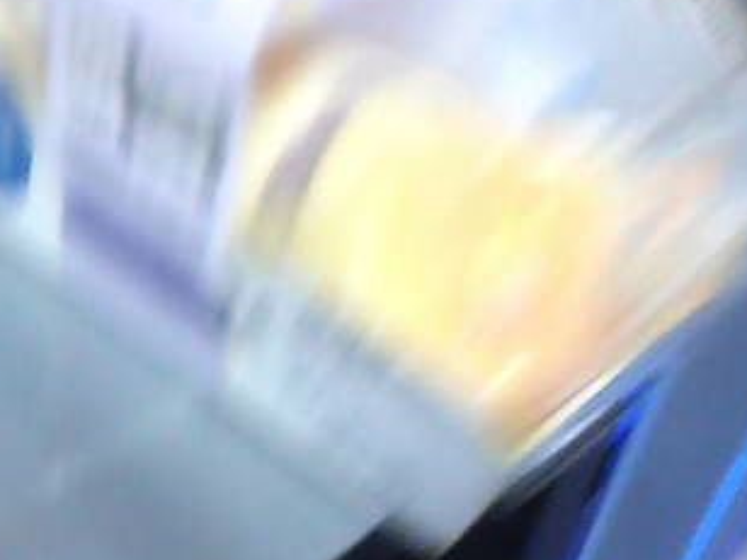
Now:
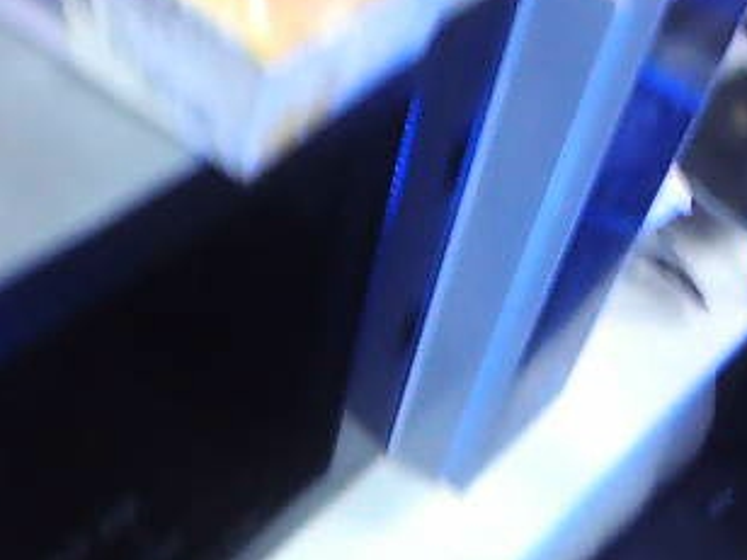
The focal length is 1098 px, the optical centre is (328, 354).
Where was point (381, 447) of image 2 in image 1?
out of view
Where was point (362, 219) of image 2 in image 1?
[501, 535]
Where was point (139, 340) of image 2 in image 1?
out of view
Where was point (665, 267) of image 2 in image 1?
out of view
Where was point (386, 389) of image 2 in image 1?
out of view
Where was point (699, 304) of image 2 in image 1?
out of view
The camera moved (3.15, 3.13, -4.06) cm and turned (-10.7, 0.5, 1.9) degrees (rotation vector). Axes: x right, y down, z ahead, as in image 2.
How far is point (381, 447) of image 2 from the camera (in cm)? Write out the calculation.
Same point in image 1: out of view, so can't triangulate
Estimated depth ≈ 45.6 cm
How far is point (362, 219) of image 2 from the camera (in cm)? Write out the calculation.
Same point in image 1: (501, 535)
Lens distortion: small
Without the rotation = (501, 535) rotated by (10.7, -0.5, -1.9) degrees = (492, 323)
Disparity in x = 492 - 362 = 130 px
Pixels from centre = 492 - 328 = 164 px
Depth = (focal length * move right - pixels from centre * move ahead) / disparity = (1098 * 3.15 - 164 * (-4.06)) / 130 = (3458.7 - (-665.84)) / 130 = 4124.54 / 130 = 31.7 cm
